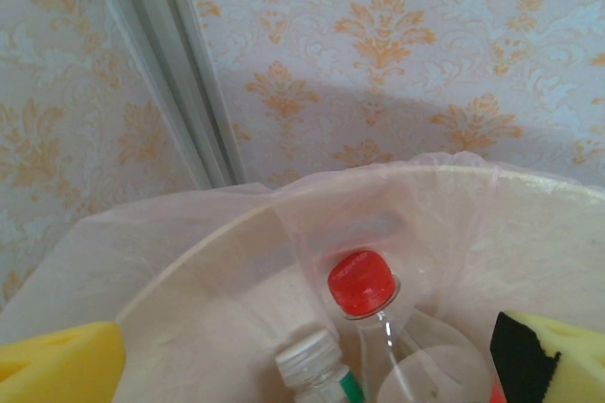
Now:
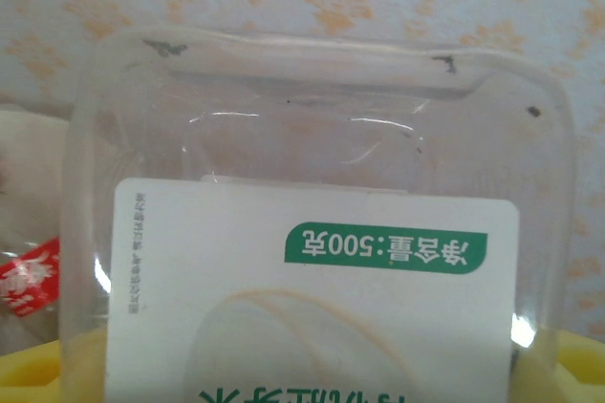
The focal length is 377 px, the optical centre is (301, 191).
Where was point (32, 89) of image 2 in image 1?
[356, 83]
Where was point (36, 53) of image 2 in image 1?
[388, 25]
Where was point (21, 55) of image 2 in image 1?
[359, 32]
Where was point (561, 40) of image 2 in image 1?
out of view
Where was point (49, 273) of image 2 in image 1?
out of view
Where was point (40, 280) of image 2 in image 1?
out of view
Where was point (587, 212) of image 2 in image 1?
out of view
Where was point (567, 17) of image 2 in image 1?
out of view
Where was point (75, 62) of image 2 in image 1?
[458, 32]
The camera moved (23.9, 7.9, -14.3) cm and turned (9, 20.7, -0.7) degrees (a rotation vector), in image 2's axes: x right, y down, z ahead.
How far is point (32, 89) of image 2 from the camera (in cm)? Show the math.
Same point in image 1: (356, 83)
Lens distortion: small
Without the rotation = (356, 83) rotated by (-9, -20.7, 0.7) degrees = (219, 144)
Parallax in x = 219 - 32 = 187 px
Pixels from centre = 219 - 301 = -82 px
Depth = (focal length · move right - pixels from centre · move ahead) / parallax = (377 · 23.9 - (-82) · (-14.3)) / 187 = (9010.3 - 1172.6) / 187 = 7837.7 / 187 = 41.9 cm
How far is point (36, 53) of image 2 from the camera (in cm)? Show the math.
Same point in image 1: (388, 25)
Lens distortion: small
Without the rotation = (388, 25) rotated by (-9, -20.7, 0.7) degrees = (250, 94)
Parallax in x = 250 - 36 = 214 px
Pixels from centre = 250 - 301 = -51 px
Depth = (focal length · move right - pixels from centre · move ahead) / parallax = (377 · 23.9 - (-51) · (-14.3)) / 214 = (9010.3 - 729.3) / 214 = 8281 / 214 = 38.7 cm
